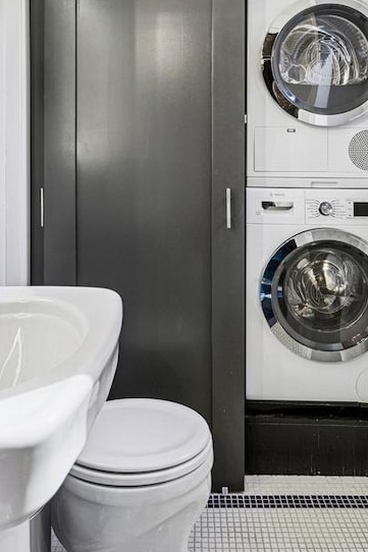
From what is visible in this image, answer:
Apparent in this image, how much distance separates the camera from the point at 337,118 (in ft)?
7.42

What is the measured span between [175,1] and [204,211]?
81 centimetres

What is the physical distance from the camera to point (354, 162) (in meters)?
2.31

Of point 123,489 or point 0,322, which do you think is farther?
point 123,489

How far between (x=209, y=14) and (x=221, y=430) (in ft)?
5.19

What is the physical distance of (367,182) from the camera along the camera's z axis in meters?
2.32

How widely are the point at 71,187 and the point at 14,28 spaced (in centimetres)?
63

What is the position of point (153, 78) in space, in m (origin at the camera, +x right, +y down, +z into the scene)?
(-0.12, -0.75, 2.17)

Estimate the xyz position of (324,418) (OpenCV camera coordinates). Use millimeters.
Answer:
(563, 560, 2426)

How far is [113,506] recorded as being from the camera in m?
1.56

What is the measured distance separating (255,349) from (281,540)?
0.68 m

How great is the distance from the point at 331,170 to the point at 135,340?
1.03 meters

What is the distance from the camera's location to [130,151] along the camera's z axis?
2208 mm

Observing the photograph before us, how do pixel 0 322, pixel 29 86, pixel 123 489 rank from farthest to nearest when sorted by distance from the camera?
pixel 29 86
pixel 123 489
pixel 0 322

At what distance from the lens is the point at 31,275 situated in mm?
2323

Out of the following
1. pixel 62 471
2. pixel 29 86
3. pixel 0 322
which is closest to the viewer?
pixel 62 471

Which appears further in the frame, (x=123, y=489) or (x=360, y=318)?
(x=360, y=318)

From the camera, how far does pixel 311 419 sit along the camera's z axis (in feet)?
7.93

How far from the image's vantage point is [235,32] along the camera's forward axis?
82.8 inches

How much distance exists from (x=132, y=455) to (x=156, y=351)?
0.76m

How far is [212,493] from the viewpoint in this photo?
232 cm

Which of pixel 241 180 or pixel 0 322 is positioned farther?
pixel 241 180

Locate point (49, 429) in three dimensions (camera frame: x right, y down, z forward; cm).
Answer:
(-14, 16, 64)
